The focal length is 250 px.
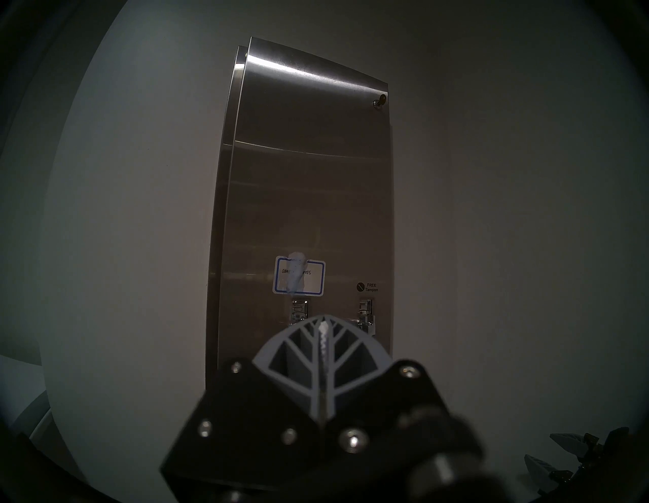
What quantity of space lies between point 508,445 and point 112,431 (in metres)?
0.85

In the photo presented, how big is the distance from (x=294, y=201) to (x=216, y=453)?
0.38 metres

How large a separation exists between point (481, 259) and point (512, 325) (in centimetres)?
17.4

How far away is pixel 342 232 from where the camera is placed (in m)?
0.44

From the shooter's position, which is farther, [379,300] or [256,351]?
[379,300]

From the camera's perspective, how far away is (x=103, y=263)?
336mm

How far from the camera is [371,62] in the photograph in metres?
0.58

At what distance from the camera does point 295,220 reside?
404 mm

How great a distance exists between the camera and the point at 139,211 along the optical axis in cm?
36.3

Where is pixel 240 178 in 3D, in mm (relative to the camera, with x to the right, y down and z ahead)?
(-129, -116, 375)

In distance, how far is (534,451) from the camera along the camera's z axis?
1.440 feet

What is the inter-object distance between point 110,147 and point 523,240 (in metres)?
0.84

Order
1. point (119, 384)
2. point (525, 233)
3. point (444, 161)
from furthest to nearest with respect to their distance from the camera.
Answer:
1. point (444, 161)
2. point (525, 233)
3. point (119, 384)

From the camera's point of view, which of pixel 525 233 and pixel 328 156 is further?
pixel 525 233

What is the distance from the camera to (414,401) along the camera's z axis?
63mm

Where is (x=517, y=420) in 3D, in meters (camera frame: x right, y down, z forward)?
(0.467, 0.406, 0.482)

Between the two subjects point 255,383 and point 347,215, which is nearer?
point 255,383

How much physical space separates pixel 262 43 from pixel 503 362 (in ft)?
2.83

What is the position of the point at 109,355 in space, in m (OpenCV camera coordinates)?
(-0.335, 0.160, 0.326)

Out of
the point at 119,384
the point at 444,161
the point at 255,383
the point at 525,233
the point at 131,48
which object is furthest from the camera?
the point at 444,161

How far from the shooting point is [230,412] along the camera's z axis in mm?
63

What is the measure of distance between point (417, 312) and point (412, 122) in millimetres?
481

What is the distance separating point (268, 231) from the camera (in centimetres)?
38.4
